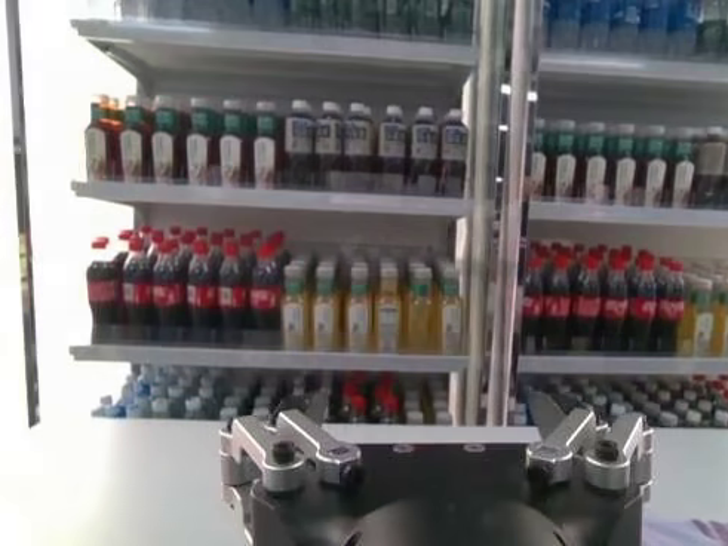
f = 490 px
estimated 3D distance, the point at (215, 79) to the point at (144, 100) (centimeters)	30.4
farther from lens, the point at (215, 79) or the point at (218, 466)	point at (215, 79)
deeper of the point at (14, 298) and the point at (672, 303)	point at (14, 298)
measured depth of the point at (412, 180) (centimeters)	112.9
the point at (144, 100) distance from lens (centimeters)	113.7
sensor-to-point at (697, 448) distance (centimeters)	53.7
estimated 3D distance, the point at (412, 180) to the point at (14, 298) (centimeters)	154.7
